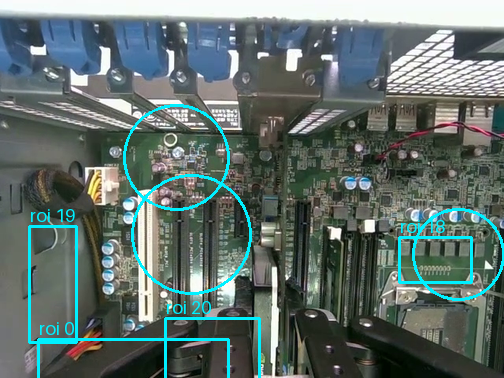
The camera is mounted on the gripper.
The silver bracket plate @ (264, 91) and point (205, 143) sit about 4.4 inches from each other.
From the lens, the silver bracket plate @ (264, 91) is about 4.0 inches away.
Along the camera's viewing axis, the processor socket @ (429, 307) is 8.5 inches out.
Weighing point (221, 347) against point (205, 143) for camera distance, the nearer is point (221, 347).
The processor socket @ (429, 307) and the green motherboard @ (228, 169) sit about 6.7 inches from each other.
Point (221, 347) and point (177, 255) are 5.3 inches apart.
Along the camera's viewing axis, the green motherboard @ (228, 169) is 8.2 inches out.
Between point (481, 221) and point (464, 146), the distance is 2.1 inches.
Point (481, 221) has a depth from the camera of 8.4 inches.
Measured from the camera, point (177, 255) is 8.3 inches away.
